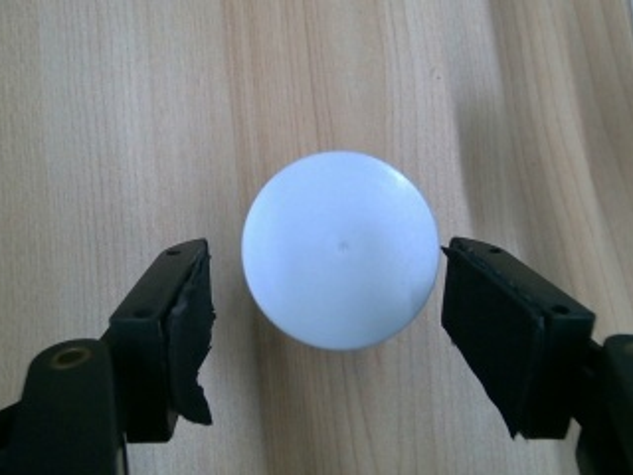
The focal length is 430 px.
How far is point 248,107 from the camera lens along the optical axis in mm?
143

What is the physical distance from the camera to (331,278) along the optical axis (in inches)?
3.43

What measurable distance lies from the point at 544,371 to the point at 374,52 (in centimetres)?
11.6

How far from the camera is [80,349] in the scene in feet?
0.217

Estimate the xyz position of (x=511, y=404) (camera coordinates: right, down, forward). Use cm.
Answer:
(3.4, 2.9, 7.6)

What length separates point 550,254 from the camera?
0.489 feet

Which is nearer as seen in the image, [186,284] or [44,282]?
[186,284]

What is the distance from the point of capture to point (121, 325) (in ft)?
0.214

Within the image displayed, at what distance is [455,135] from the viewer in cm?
14.9

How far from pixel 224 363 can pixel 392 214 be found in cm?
7.9

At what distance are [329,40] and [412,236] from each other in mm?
90

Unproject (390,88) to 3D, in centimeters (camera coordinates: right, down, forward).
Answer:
(2.5, -5.1, 14.8)

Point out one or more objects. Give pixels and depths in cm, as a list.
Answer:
- ball [339,248]: 8.8 cm

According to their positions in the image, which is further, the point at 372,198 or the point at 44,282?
the point at 44,282

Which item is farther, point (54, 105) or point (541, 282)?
point (54, 105)

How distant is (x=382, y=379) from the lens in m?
0.140

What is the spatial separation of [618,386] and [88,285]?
0.136 meters

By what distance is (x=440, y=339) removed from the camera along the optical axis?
0.469 ft
